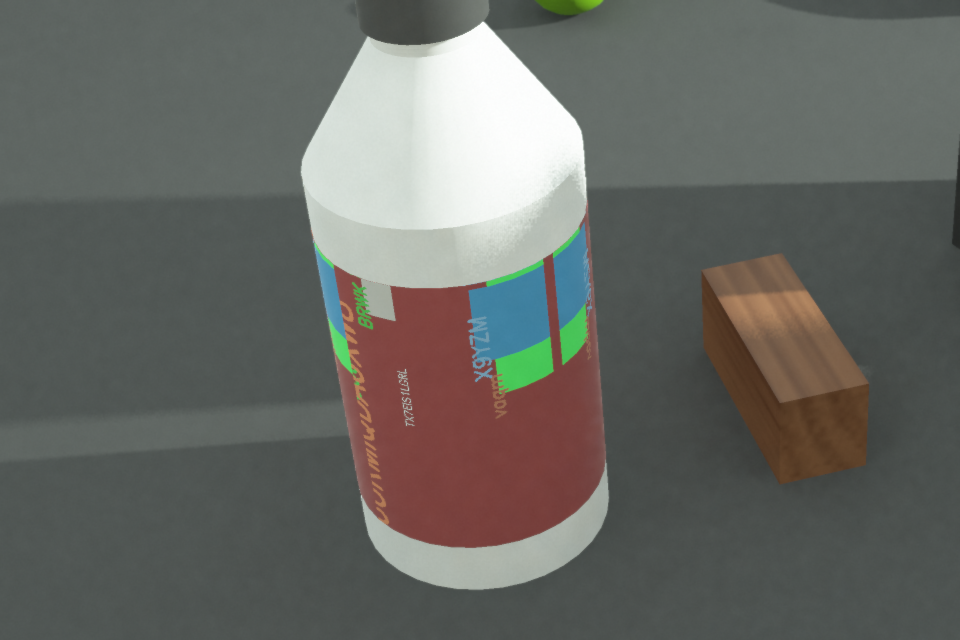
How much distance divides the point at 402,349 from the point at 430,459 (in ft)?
0.111

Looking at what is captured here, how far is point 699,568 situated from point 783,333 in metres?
0.073

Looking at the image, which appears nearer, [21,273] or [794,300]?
[794,300]

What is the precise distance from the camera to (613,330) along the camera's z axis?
54.2cm

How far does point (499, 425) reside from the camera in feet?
1.395

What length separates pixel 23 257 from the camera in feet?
2.004

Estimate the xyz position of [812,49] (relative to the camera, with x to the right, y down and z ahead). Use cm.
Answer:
(12.9, -10.5, 67.7)

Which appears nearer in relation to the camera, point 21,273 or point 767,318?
point 767,318

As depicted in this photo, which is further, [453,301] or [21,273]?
[21,273]

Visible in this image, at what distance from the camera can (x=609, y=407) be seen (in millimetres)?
512

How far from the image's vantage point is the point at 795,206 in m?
0.589

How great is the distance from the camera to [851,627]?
433mm

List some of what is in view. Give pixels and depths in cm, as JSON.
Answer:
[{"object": "bottle", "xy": [460, 299], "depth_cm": 40.2}]

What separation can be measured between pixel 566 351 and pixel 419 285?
4.6 centimetres

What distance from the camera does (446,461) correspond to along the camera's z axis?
431 mm

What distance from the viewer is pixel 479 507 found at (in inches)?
17.31

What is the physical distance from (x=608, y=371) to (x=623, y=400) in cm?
1.5

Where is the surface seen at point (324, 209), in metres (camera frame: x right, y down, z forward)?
(-0.036, -0.026, 0.403)
